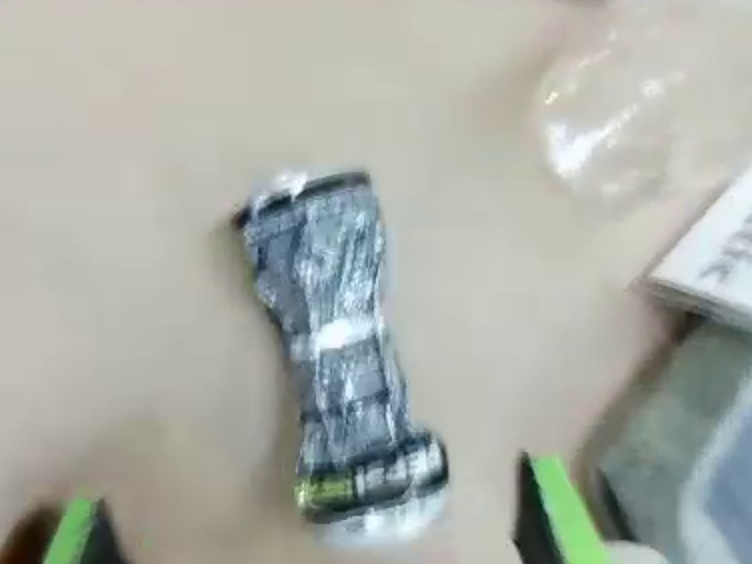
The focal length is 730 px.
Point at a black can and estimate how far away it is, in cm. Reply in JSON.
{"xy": [345, 381], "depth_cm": 25.1}
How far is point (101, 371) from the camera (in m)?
0.286
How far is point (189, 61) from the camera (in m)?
0.301
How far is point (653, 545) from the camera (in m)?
0.242
